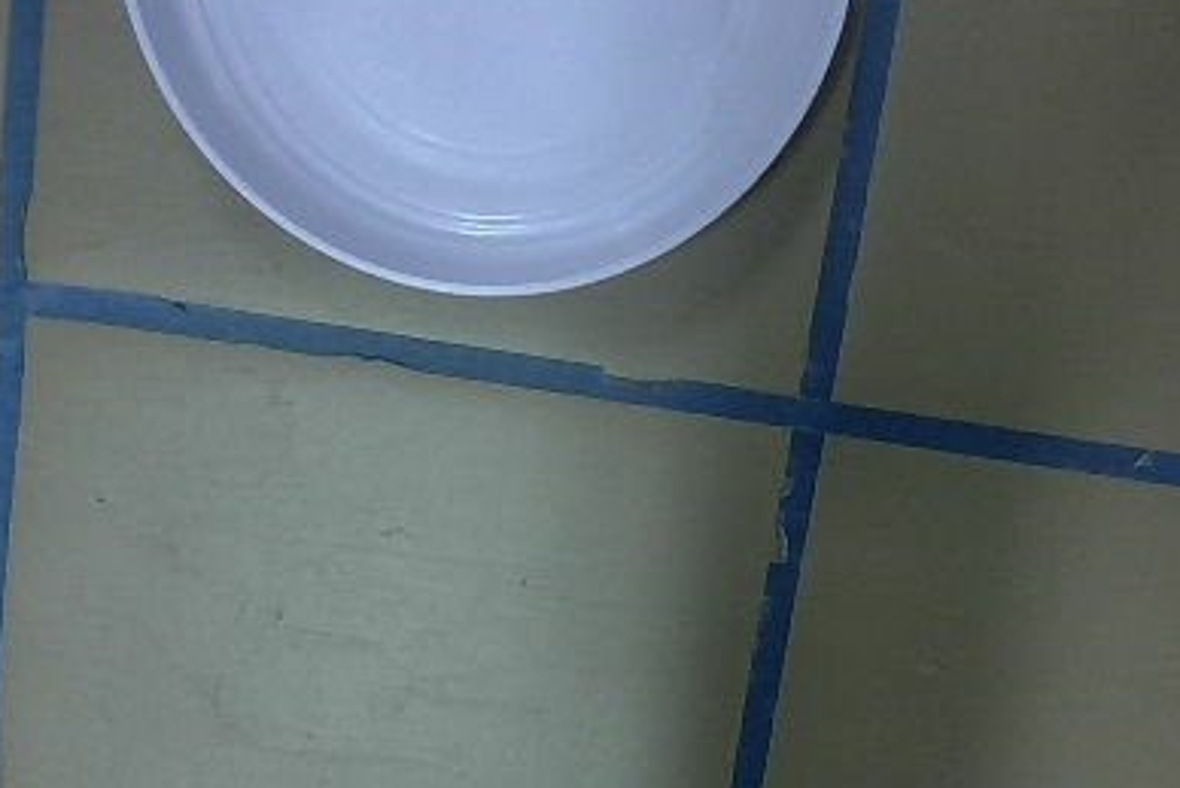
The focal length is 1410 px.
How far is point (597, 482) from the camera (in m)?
0.432
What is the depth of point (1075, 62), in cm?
41.0
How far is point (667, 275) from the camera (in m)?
0.421
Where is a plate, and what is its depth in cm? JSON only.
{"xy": [494, 25], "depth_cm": 40.3}
